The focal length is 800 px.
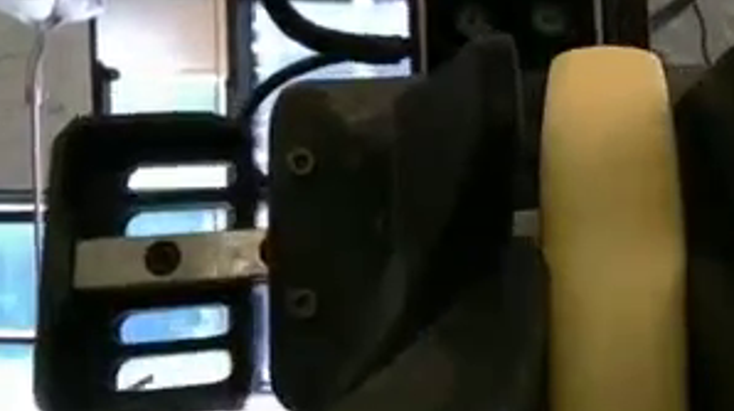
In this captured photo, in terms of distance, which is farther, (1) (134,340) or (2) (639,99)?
(1) (134,340)

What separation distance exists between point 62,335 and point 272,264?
0.042 metres

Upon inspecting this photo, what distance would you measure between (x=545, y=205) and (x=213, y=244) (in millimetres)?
96

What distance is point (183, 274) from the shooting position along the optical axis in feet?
0.563

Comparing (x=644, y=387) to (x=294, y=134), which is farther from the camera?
(x=294, y=134)

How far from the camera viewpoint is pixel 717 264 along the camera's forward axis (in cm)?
8.9

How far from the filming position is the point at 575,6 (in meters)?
0.193

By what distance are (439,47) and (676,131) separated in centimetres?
10.4

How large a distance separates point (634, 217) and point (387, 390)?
0.039 meters

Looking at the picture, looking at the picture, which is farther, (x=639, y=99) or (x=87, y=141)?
(x=87, y=141)

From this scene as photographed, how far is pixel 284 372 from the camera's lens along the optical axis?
0.157m

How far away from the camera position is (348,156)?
15.2 cm

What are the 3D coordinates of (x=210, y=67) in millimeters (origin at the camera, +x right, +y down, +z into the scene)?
(-557, -515, 3104)

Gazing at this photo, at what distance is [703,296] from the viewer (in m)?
0.085

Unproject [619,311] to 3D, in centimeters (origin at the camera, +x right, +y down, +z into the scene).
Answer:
(2.8, 1.2, 8.8)

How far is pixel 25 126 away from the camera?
3.178 m

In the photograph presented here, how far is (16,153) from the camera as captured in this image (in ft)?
10.482

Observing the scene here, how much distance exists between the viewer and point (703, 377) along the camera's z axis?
86mm

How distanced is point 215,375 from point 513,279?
99 mm

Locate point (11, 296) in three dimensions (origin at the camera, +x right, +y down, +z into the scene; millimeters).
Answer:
(-1276, 326, 3310)
